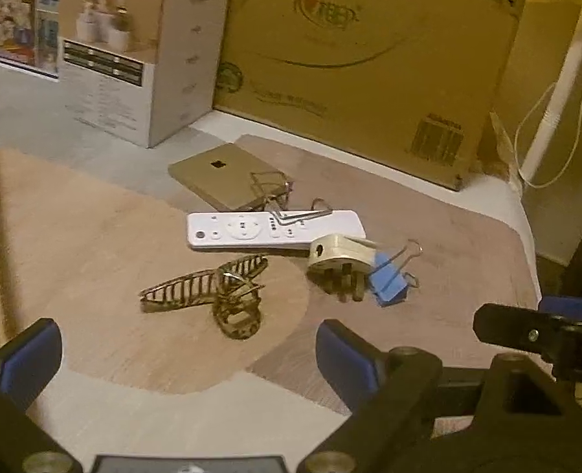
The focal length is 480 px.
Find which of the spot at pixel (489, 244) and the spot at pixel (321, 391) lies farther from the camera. the spot at pixel (489, 244)
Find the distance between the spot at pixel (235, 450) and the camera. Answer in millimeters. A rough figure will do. roughly 255 millimeters
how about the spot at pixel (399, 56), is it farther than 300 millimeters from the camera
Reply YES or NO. YES
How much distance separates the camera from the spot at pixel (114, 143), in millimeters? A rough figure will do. roughly 466 millimeters
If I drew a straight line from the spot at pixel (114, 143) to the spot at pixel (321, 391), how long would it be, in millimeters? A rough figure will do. roughly 324 millimeters
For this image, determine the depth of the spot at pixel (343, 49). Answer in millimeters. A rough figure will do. roughly 500 millimeters
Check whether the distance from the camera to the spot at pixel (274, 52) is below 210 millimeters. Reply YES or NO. NO
